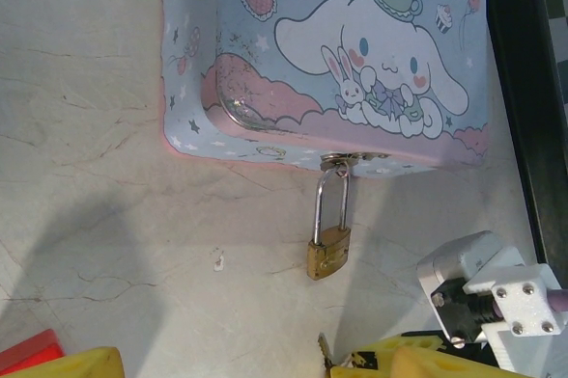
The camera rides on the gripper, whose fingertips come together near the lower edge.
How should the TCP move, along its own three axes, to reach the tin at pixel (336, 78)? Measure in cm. 3.4 right, 5.8 up, 10.1 forward
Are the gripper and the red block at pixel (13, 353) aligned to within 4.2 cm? no
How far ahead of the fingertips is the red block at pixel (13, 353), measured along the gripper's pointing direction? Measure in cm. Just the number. 4.3
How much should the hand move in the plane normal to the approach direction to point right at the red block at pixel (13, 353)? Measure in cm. 9.5 left, 3.8 down
